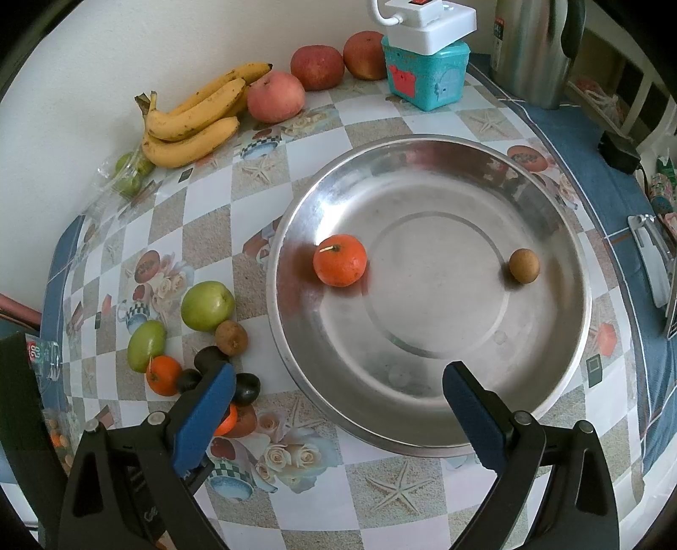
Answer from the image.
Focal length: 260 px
The tangerine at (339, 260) vs the small brown fruit at (231, 336): smaller in real life is the small brown fruit.
Horizontal move in the image needed to bring the tangerine to the small brown fruit at (231, 336): left.
Which way the small brown fruit at (231, 336) moves to reach the steel bowl at (440, 210), left or right in the image: right.
The way the steel bowl at (440, 210) must go, vertically in the frame, to land at the small brown fruit at (231, 336) is down.
